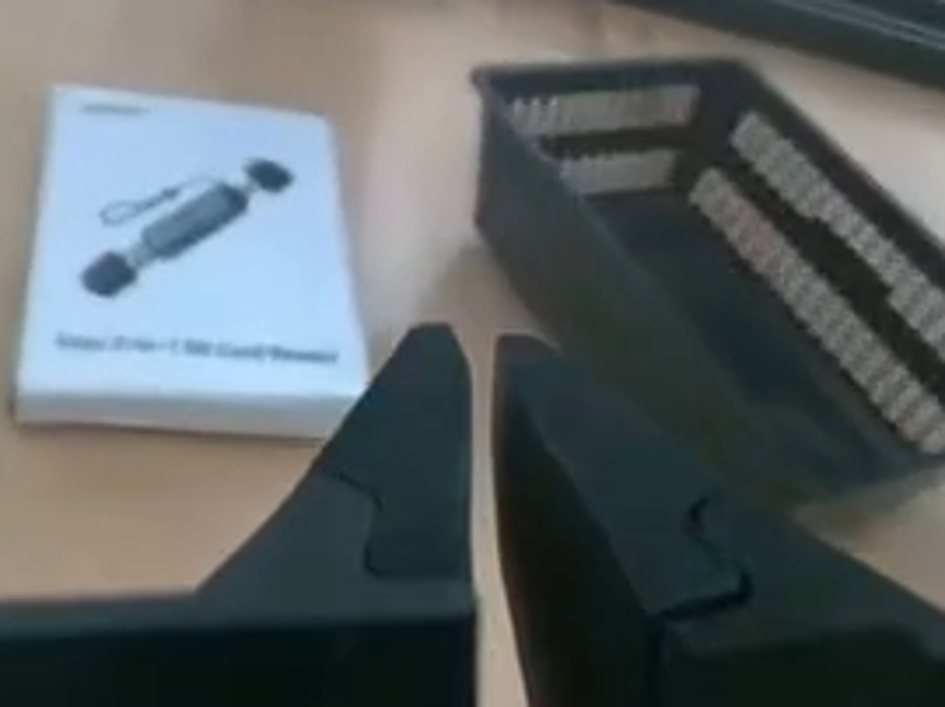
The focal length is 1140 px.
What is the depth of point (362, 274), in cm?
33.5
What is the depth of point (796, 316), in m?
0.361
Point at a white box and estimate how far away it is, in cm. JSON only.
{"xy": [187, 330], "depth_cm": 27.9}
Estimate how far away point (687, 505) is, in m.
0.075
